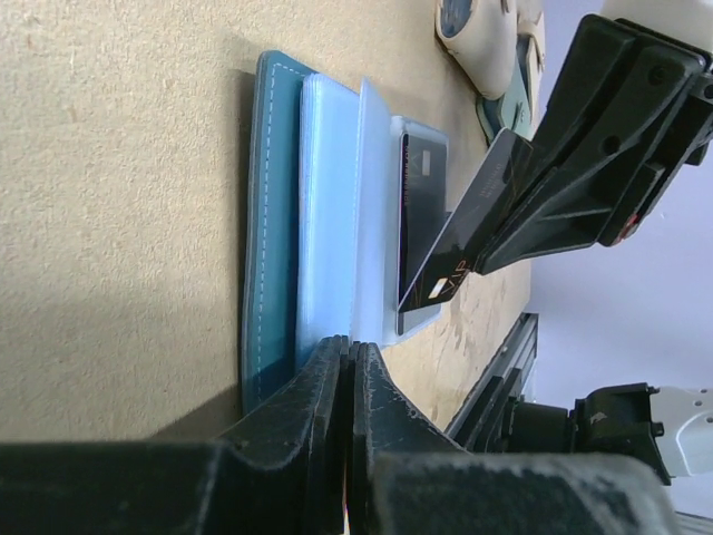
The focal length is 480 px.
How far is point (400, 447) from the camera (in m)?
0.070
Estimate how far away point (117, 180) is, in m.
0.097
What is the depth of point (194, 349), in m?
0.119
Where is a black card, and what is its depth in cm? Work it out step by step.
Position in the image: (485, 205)
Edge pixels: (425, 306), (523, 140)
Apparent span = √((523 − 425)² + (306 − 140)²) = 193 px
Real span ≈ 9.1 cm
Distance = focal length × real span ÷ apparent span = 480 × 9.1 ÷ 193 = 22.6 cm
